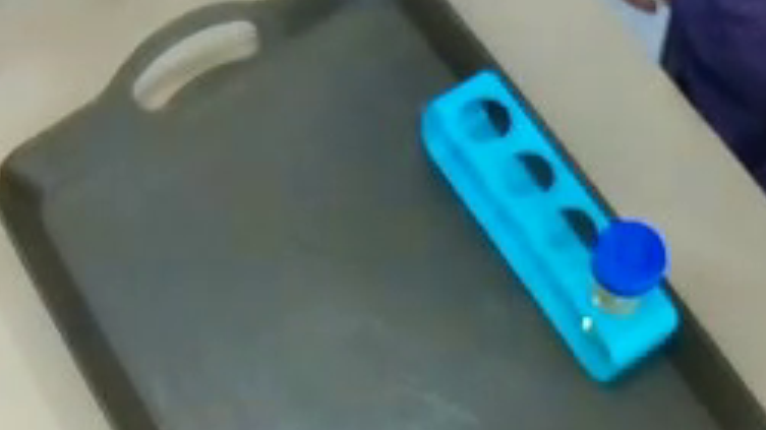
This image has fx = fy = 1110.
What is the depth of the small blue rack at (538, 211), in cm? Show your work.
Physical span ≈ 17.0 cm
Edge pixels: (448, 93), (643, 354)
Span in pixels = √((643 - 448)² + (354 - 93)²) = 326 px
Depth = focal length × physical span / span in pixels = 1110 × 17.0 / 326 = 57.9 cm
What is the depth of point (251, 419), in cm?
58.1
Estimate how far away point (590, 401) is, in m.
0.58
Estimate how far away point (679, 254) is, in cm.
61.2
